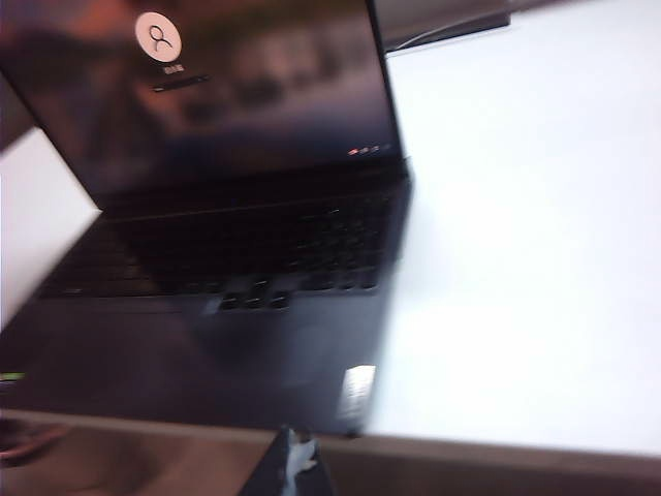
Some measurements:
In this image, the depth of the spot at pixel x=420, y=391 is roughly 0.283 meters.
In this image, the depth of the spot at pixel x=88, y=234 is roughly 0.507 meters.
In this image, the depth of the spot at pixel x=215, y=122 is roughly 0.426 meters.
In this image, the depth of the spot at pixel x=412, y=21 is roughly 0.735 meters.
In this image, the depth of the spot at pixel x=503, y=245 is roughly 0.349 meters.
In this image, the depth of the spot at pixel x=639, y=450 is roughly 0.227 meters.
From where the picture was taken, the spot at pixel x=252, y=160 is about 0.445 meters away.
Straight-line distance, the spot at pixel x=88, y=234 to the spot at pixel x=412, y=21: 0.560 meters.
